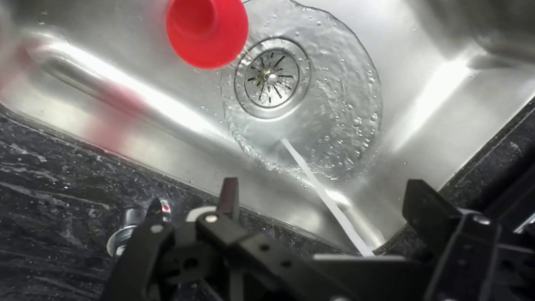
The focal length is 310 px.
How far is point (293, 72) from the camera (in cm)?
42.2
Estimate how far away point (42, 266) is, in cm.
28.4
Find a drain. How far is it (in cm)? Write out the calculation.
Pixel: (272, 82)
Endpoints: (243, 107), (301, 49)
Size in the image = √((301 - 243)² + (107 - 49)²) = 82 px
True size ≈ 11.0 cm
Depth = focal length × true size / size in the image = 310 × 11.0 / 82 = 41.6 cm
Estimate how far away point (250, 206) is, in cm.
35.7
